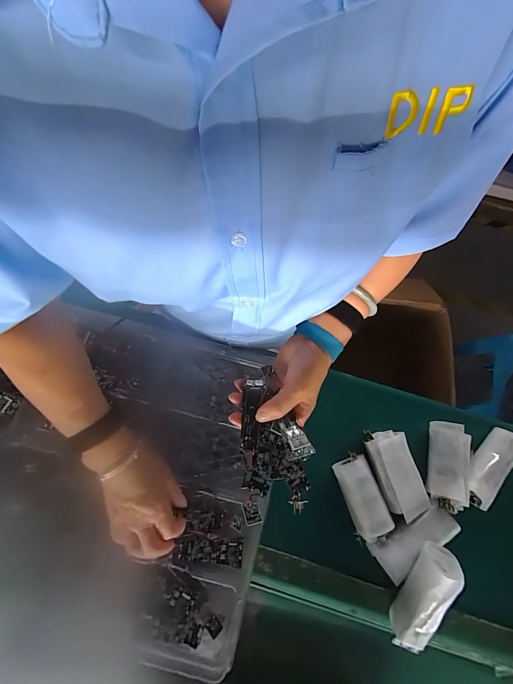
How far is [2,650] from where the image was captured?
378mm

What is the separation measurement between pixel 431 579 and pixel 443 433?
0.657 ft

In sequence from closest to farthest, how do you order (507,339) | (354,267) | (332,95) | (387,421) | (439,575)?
(332,95), (354,267), (439,575), (387,421), (507,339)

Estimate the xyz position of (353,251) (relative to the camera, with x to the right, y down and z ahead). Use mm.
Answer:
(77, -72, 239)

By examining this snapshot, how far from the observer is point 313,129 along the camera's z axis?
6.29 inches

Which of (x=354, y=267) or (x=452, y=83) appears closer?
(x=452, y=83)

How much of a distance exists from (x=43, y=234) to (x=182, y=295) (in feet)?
0.346

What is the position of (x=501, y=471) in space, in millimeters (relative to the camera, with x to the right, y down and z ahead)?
(378, 200, 464)

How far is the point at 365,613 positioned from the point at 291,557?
130mm

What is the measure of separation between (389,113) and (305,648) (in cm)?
77.4

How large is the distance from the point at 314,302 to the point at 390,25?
0.609 feet

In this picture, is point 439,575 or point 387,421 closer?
point 439,575

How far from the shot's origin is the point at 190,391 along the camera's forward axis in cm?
46.2

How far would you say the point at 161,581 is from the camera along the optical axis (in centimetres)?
39.2

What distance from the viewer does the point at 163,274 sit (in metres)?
0.235

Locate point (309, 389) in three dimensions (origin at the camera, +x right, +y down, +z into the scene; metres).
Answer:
(0.058, 0.051, 0.326)

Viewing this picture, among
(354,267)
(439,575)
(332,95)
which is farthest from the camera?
(439,575)

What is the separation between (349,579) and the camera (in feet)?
1.512

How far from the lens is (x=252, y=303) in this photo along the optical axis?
0.300m

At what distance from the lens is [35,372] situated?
29.0 cm

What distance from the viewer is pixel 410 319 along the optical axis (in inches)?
37.09

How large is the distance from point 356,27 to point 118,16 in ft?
0.334

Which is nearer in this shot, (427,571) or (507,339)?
(427,571)
